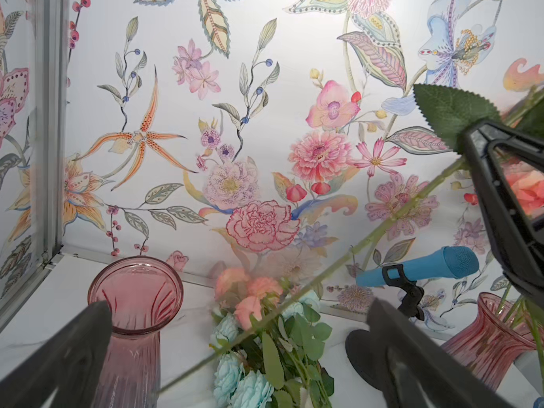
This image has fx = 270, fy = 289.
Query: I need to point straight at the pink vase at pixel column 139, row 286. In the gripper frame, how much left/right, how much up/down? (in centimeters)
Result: left by 11.8 / down by 17.2
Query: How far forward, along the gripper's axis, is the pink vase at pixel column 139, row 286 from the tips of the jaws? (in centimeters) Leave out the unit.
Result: 15.8
